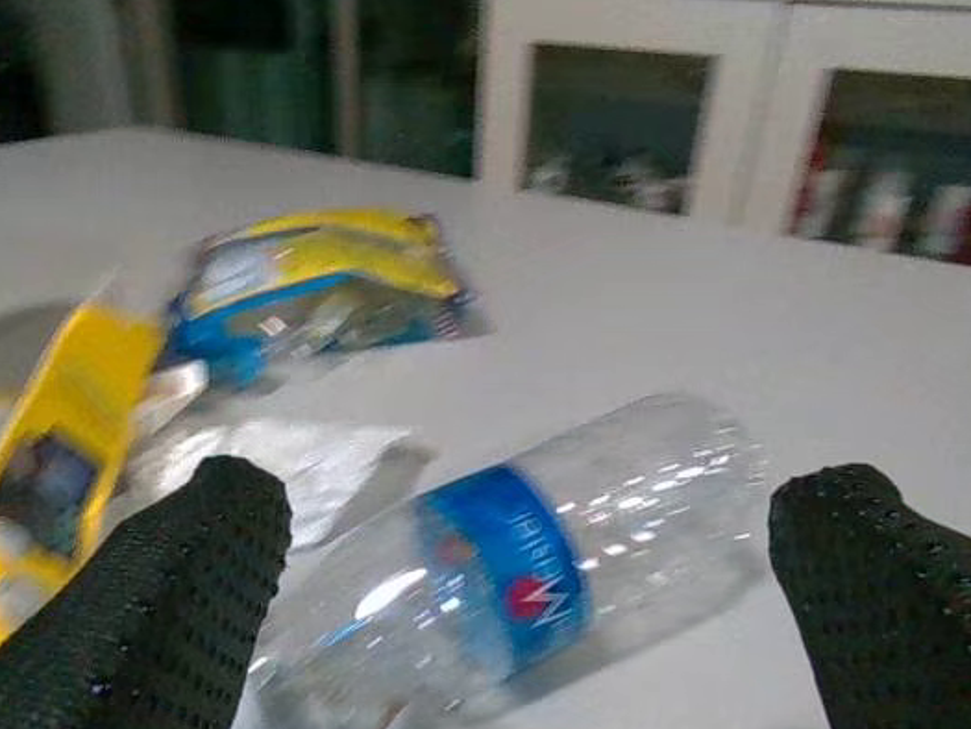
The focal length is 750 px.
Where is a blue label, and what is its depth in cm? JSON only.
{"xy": [502, 530], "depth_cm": 17.6}
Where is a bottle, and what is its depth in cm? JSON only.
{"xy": [600, 535], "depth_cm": 18.4}
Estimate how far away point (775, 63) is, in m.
0.869
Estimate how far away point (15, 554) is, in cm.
17.8
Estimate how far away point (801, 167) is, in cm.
90.3
